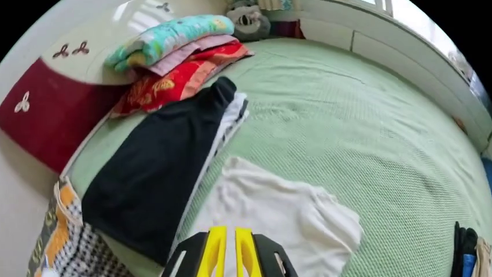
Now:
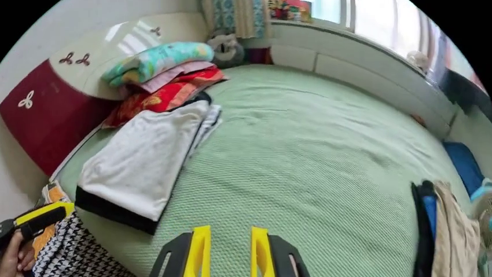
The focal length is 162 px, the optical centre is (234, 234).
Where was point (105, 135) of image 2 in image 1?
[115, 124]
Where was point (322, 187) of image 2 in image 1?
[366, 226]
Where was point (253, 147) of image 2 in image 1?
[289, 158]
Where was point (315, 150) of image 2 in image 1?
[363, 168]
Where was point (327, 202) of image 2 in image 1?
[368, 248]
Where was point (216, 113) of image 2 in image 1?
[240, 106]
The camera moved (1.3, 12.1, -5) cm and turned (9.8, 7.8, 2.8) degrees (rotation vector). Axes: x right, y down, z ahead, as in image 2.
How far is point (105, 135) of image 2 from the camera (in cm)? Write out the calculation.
Same point in image 1: (115, 124)
Lens distortion: too large to triangulate
Estimated depth ≈ 61.8 cm
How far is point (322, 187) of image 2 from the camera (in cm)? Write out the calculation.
Same point in image 1: (366, 226)
Lens distortion: too large to triangulate
Estimated depth ≈ 32.1 cm
